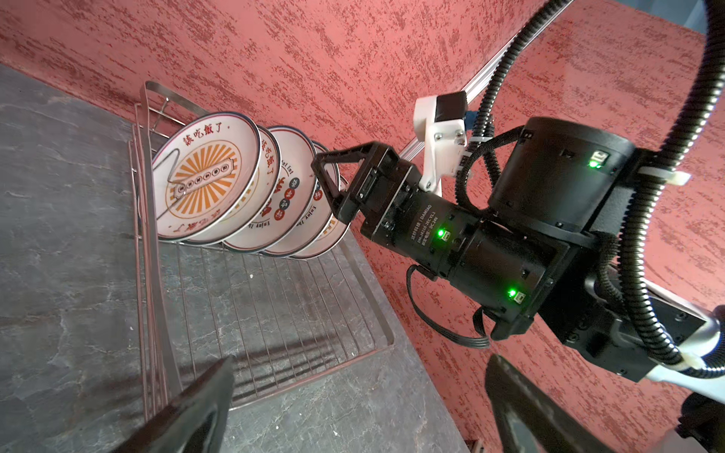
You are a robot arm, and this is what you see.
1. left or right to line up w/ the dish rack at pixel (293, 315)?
Left
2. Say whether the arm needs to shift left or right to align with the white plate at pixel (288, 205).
Left
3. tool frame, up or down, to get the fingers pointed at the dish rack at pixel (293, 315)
Down
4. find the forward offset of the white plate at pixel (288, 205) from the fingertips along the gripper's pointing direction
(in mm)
Roughly 273 millimeters
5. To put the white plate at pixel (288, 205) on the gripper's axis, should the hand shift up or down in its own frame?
Down
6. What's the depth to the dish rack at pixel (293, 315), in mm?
Roughly 431 millimeters
